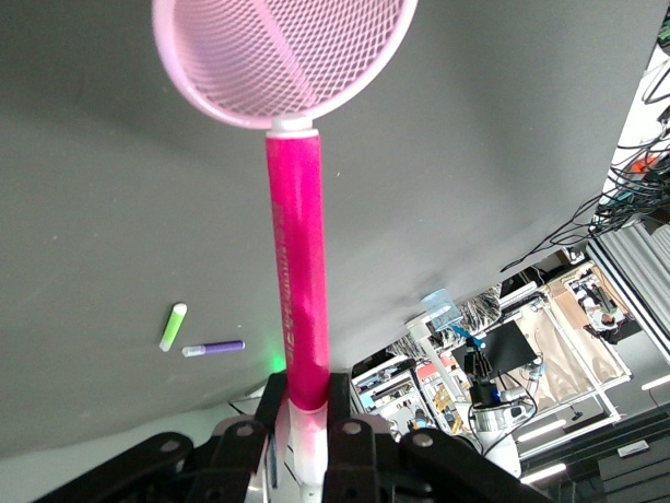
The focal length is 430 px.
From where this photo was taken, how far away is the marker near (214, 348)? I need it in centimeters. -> 71.0 cm
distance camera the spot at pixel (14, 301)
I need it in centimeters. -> 36.5 cm
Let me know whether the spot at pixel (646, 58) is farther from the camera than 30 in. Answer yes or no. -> no
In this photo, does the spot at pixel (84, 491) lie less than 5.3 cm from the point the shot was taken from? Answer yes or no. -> no
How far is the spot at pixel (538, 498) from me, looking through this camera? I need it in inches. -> 3.5 in
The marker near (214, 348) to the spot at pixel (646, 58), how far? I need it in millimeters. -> 718 mm
